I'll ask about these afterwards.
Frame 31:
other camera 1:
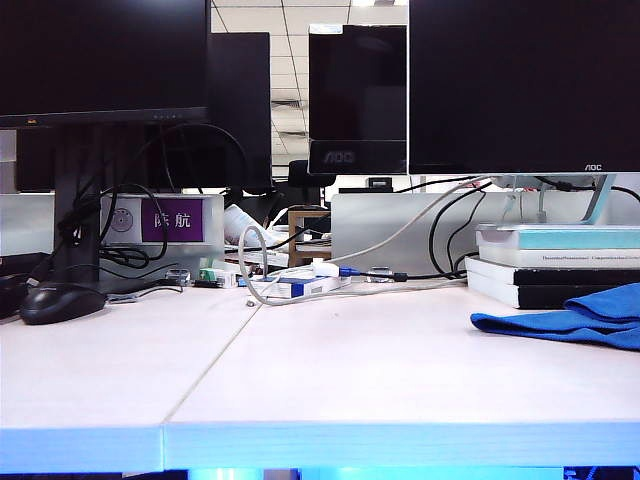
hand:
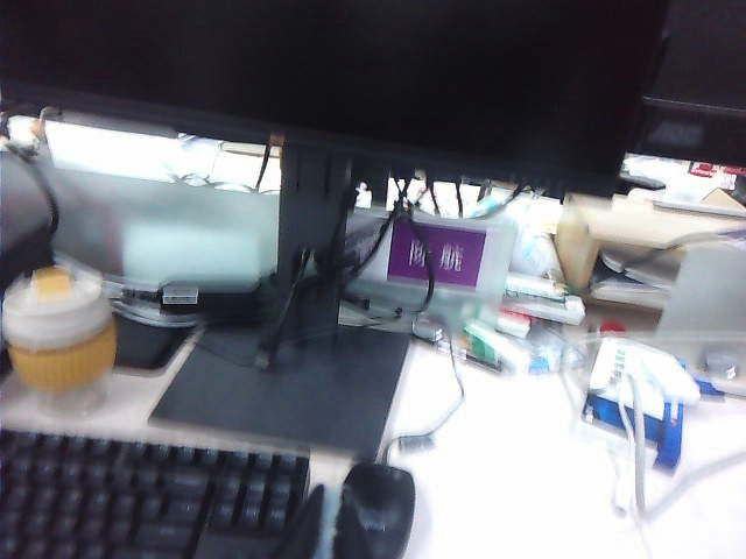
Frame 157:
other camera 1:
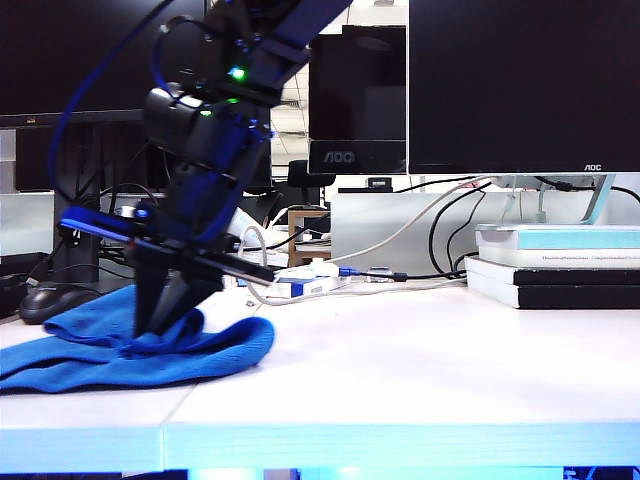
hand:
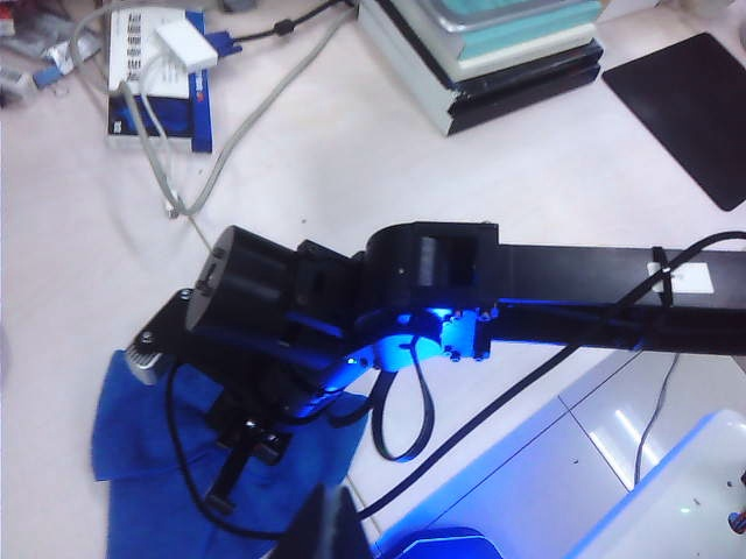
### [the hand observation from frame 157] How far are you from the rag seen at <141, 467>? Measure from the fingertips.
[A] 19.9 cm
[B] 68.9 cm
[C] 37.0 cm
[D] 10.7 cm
C

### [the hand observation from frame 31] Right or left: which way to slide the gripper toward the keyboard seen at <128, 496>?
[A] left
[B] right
A

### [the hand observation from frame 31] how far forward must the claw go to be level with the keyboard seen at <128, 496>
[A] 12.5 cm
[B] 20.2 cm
B

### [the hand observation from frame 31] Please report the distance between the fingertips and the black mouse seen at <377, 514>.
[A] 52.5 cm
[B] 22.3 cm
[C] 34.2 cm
C

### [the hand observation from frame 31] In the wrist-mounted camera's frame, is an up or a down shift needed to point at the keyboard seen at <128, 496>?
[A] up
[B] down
B

